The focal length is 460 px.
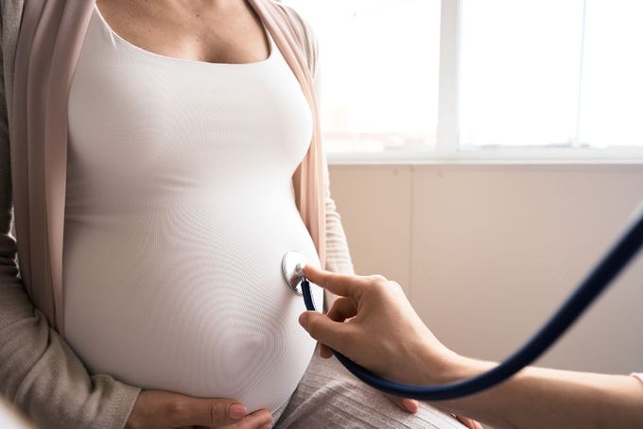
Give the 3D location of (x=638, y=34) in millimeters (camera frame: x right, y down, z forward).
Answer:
(951, -540, 1392)

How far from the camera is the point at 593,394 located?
47 cm

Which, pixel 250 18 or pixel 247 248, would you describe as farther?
pixel 250 18

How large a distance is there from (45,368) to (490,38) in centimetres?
157

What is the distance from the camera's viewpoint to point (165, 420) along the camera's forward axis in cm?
55

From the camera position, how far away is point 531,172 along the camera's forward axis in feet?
4.38

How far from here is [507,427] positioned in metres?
0.51

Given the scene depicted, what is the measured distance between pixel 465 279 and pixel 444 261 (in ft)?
0.27

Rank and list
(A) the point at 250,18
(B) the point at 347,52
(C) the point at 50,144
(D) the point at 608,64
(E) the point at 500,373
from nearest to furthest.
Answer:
1. (E) the point at 500,373
2. (C) the point at 50,144
3. (A) the point at 250,18
4. (D) the point at 608,64
5. (B) the point at 347,52

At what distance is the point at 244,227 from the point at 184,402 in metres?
0.23

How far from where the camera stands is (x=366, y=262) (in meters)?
1.59

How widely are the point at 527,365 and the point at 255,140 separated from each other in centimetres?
46

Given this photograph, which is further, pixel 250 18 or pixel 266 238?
pixel 250 18

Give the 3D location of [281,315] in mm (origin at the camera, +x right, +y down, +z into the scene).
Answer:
(-54, 136, 627)

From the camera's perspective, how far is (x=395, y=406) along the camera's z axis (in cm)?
68

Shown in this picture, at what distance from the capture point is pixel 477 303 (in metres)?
1.42

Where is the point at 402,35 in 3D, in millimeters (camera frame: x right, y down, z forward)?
(302, -670, 1736)

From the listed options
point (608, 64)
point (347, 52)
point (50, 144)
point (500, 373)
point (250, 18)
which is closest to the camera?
point (500, 373)

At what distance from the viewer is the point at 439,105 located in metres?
1.62

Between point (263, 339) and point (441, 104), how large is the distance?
49.3 inches

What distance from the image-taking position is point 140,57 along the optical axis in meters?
0.60

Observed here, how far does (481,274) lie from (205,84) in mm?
1068

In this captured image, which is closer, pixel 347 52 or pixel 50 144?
pixel 50 144
